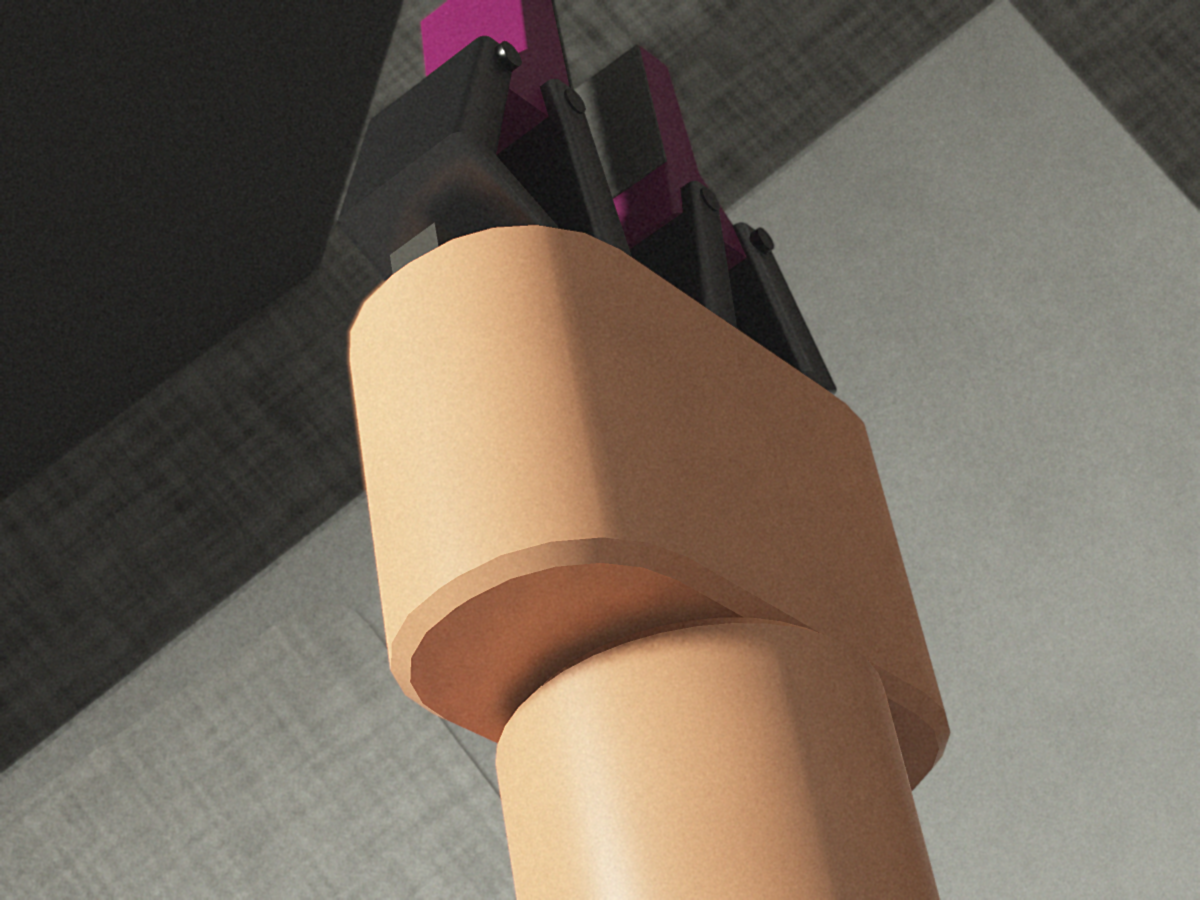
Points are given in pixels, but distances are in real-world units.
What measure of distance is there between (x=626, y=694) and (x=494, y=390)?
0.044 meters

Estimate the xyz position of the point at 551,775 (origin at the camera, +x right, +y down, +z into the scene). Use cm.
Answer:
(-0.6, 4.2, 33.7)

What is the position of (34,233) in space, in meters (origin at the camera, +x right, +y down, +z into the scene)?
(-0.243, -0.093, 1.124)

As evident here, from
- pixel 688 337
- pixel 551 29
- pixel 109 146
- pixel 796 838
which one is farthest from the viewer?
pixel 109 146

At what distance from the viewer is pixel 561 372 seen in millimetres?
345

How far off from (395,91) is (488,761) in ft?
2.992

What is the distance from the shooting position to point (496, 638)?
33.9 centimetres

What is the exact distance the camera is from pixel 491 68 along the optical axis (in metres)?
0.389

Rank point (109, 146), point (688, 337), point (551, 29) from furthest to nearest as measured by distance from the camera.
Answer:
point (109, 146)
point (551, 29)
point (688, 337)

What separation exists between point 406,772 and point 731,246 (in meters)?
0.329

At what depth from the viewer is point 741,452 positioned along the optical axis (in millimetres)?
365

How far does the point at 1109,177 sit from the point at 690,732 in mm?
546

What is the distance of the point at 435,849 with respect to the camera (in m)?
0.723

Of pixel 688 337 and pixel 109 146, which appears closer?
pixel 688 337

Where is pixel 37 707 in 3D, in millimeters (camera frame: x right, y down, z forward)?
(-307, 141, 1429)

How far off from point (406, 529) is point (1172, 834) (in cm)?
48.5

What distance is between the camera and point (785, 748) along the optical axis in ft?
1.081

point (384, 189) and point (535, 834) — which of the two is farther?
point (384, 189)

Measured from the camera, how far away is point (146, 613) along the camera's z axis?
57.40 inches

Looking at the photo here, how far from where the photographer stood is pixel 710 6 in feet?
5.436

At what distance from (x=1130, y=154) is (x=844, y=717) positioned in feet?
1.775

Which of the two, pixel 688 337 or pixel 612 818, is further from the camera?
pixel 688 337

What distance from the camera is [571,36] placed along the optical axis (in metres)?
1.628
